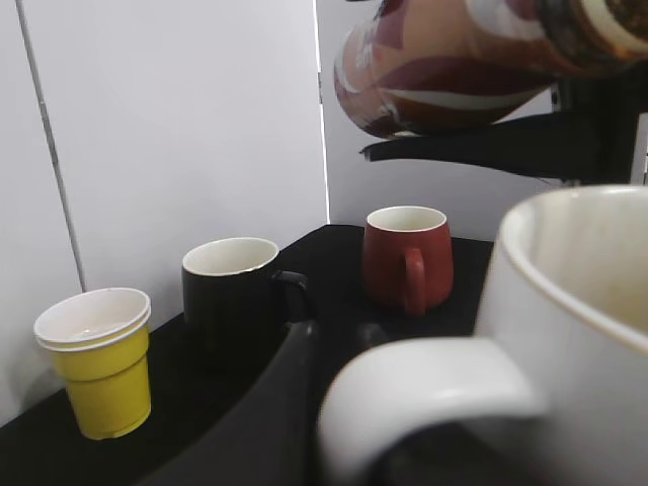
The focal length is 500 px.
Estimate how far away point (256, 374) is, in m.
0.41
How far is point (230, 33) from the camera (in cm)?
55.4
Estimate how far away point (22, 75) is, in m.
0.36
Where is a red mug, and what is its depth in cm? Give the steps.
Pixel: (408, 273)
Opposite edges: (362, 261), (452, 261)
Size in the image = 452 − 362 = 90 px
Real size ≈ 9.1 cm
Depth = focal length × real size / size in the image = 500 × 9.1 / 90 = 50.6 cm
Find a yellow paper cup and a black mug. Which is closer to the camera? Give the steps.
Yellow paper cup: at (97, 349), depth ≈ 32.1 cm
Black mug: at (239, 303), depth ≈ 39.9 cm
Compare the depths: 32.1 < 39.9
Answer: yellow paper cup
